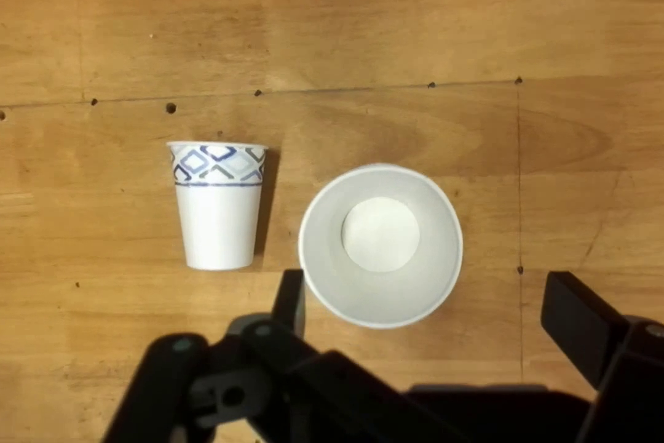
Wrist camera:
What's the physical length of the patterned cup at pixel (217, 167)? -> 9.5 centimetres
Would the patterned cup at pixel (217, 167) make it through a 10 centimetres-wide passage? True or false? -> true
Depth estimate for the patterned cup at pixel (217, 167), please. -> 32.0 centimetres
